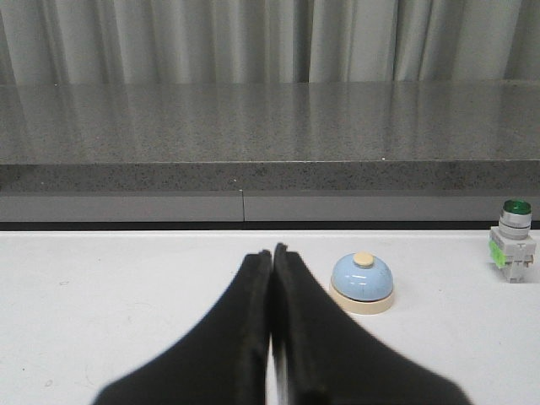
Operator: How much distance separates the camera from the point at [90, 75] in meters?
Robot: About 1.122 meters.
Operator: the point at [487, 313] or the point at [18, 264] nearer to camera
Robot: The point at [487, 313] sits closer.
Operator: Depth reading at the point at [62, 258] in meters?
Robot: Looks like 0.497 meters.
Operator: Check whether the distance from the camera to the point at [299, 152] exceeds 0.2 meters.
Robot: Yes.
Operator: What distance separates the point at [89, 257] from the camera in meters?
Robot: Around 0.497 meters.
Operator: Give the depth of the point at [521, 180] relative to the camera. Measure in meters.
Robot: Its depth is about 0.503 meters.
